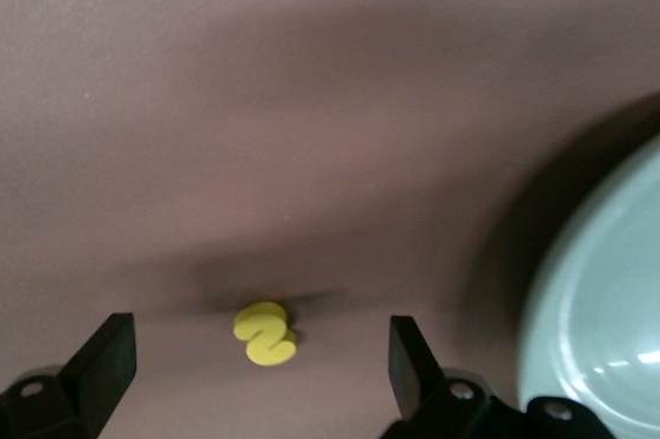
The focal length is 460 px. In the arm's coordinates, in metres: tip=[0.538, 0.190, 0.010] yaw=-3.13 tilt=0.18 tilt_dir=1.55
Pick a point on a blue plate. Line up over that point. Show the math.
Blue plate: at (594, 343)
Spot straight below the gripper: (267, 311)
Gap right in the picture ≈ 0.129 m
Gap up in the picture ≈ -0.016 m
Picture right, in the arm's axes = (cos(yaw), sin(yaw)) = (cos(-3.13), sin(-3.13)) = (-1.000, -0.012)
Picture up, in the arm's axes = (-sin(yaw), cos(yaw)) = (0.012, -1.000)
Move = gap right × picture right + gap up × picture up = 0.129 × (-1.000, -0.012) + (-0.016) × (0.012, -1.000) = (-0.129, 0.014) m
New position = tip + move = (0.538, 0.190) + (-0.129, 0.014) = (0.409, 0.204) m
Length of the move = √((-0.129)² + 0.014²) = 0.130 m
Lined up before the move (within 0.02 m)? 0.130 ≥ 0.02, so no
